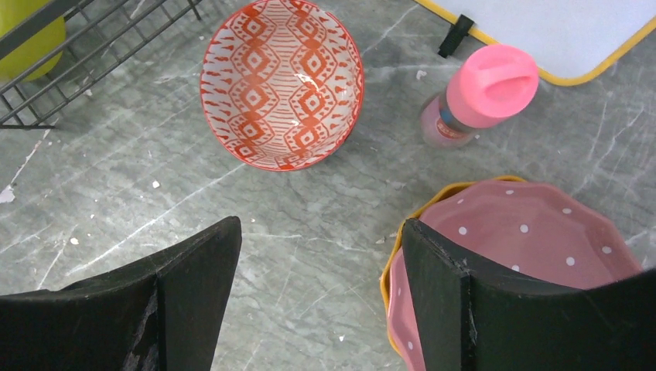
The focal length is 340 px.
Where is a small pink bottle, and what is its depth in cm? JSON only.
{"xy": [493, 84], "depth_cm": 17.7}
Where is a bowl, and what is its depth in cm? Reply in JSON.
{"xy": [283, 73], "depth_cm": 27.4}
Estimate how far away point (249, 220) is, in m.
0.310
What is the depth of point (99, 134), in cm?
31.8
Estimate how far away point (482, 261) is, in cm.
9.3
